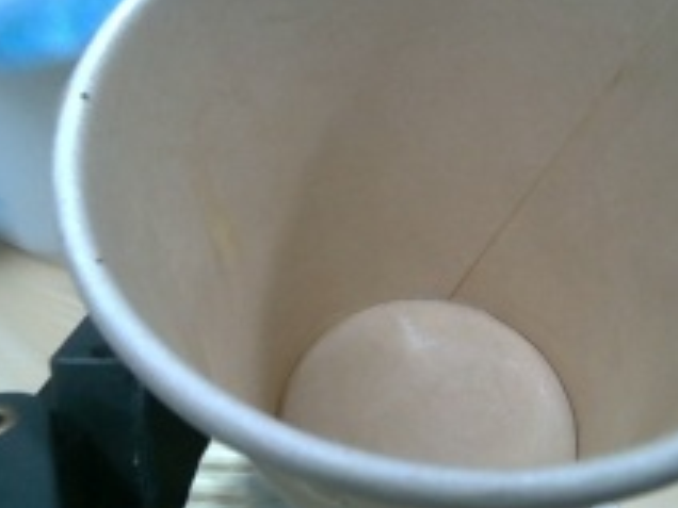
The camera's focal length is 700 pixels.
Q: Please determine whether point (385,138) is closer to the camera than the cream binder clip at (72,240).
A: There isn't a cream binder clip in this view.
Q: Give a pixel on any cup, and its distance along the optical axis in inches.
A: (462,209), 6 inches
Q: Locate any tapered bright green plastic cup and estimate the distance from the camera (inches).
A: I'd need a view that shows the tapered bright green plastic cup, and this one doesn't.
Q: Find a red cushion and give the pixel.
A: I can't see the red cushion here.
